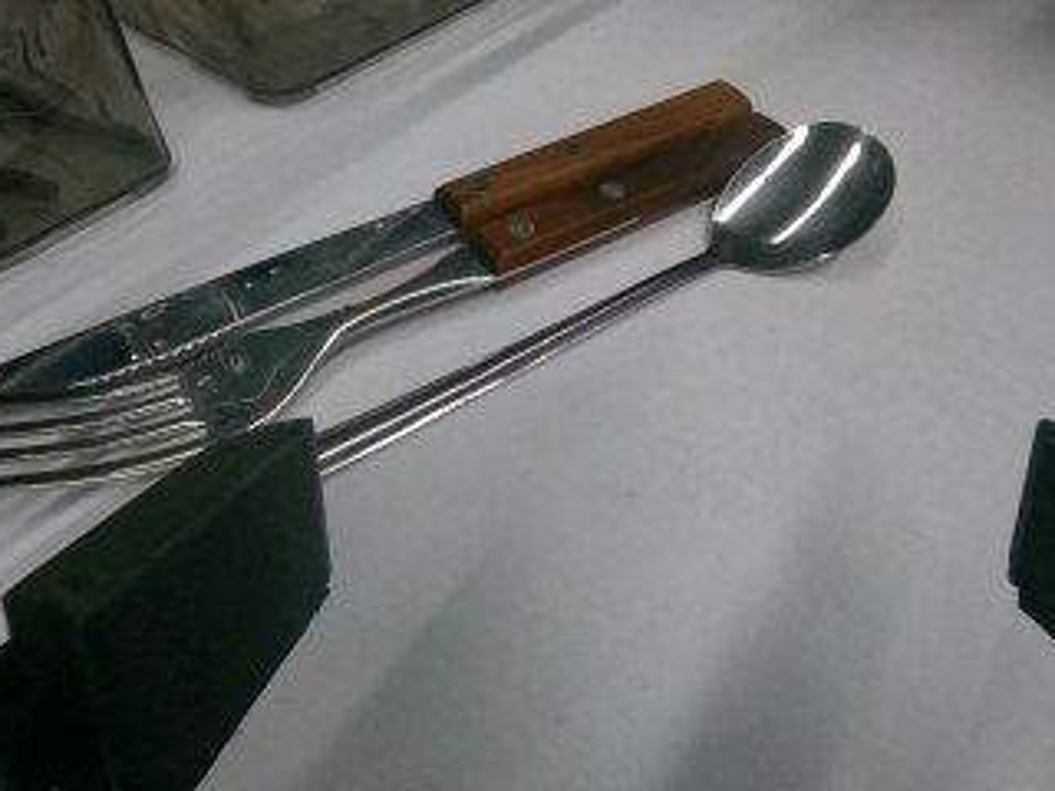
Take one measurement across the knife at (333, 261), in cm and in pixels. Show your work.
Actual size ≈ 18.9 cm
Opposite edges: (13, 391), (744, 96)
Apparent size = √((744 - 13)² + (391 - 96)²) = 788 px
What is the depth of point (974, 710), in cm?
12.1
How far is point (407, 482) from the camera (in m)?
0.134
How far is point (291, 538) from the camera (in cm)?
7.8
